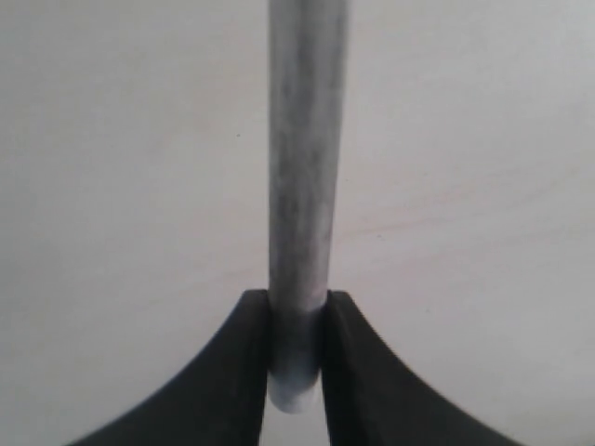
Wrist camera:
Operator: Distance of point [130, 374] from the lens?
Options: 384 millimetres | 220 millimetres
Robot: 220 millimetres
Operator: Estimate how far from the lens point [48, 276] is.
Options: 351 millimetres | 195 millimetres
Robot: 195 millimetres
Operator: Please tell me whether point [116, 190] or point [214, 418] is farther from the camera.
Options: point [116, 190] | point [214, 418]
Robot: point [116, 190]
